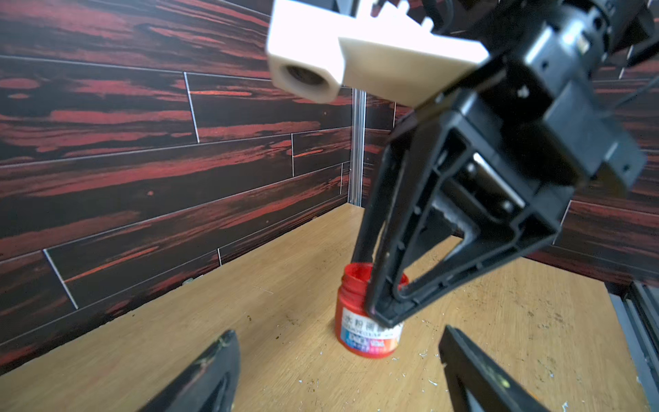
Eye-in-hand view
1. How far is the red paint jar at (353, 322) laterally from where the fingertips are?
About 0.3in right.
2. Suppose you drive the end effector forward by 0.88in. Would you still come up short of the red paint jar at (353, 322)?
No
